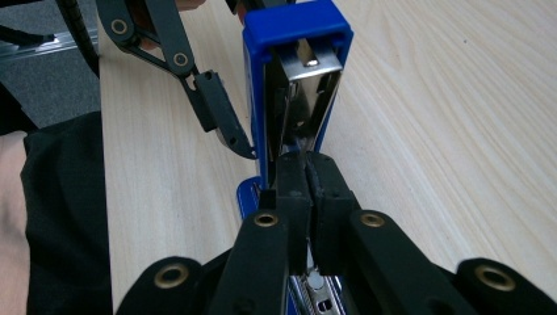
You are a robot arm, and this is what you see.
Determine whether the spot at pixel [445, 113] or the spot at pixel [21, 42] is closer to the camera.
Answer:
The spot at pixel [445, 113]
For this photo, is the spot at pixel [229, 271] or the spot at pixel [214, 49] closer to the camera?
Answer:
The spot at pixel [229, 271]
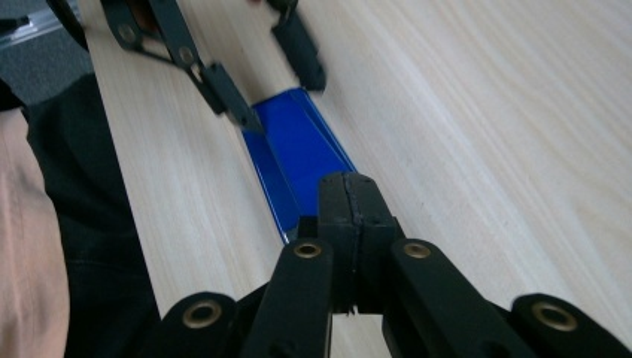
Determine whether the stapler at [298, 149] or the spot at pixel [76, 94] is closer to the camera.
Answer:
The stapler at [298, 149]
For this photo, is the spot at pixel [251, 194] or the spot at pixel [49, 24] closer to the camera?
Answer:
The spot at pixel [251, 194]
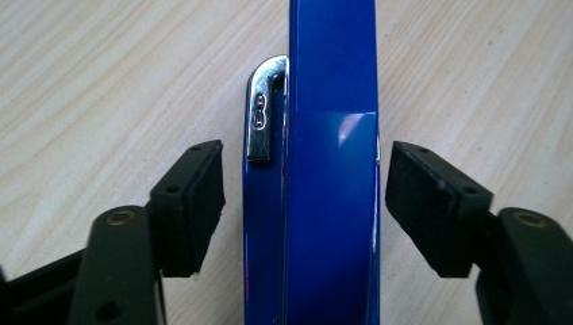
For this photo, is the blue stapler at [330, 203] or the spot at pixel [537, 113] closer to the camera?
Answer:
The blue stapler at [330, 203]
